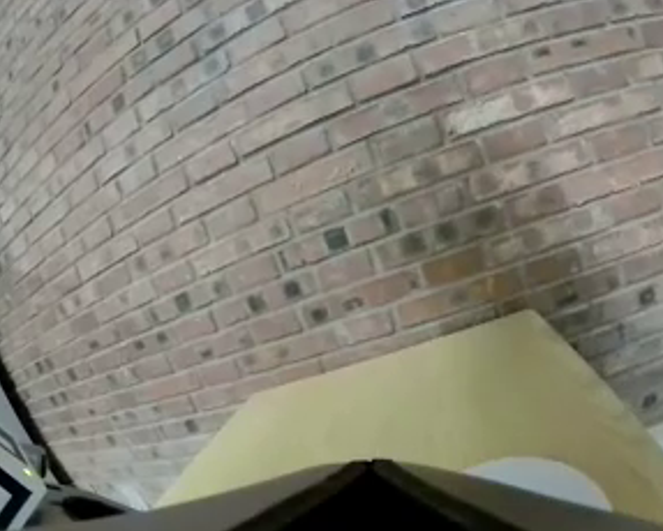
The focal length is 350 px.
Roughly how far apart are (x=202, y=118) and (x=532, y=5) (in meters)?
0.65

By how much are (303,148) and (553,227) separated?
47.2 centimetres

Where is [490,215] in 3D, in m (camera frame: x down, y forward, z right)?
(-0.090, 0.568, 0.277)

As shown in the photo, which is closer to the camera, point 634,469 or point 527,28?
point 634,469

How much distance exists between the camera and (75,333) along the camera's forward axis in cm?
87.7

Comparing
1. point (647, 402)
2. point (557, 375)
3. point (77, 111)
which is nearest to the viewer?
point (557, 375)

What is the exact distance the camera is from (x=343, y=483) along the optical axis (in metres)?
0.09

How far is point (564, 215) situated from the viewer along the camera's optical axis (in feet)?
1.75

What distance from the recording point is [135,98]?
0.69 m

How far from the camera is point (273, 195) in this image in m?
0.66

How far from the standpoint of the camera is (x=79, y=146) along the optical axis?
0.76m

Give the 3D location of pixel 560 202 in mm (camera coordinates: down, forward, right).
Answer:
(-117, 531, 398)

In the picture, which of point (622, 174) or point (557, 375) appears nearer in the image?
point (557, 375)

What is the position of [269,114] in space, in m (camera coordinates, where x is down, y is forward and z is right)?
(-0.284, 0.630, -0.120)

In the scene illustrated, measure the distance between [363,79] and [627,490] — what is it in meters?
0.66

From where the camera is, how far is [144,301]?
78.4cm

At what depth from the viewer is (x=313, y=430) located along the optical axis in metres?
0.48

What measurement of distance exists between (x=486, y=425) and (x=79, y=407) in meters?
1.19

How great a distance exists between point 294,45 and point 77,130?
1.912 feet

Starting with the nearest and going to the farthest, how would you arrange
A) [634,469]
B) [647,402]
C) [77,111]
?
[634,469] → [647,402] → [77,111]

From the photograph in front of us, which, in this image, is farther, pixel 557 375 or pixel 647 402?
pixel 647 402

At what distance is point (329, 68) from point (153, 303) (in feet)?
2.07

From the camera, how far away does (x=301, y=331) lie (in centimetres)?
69.9
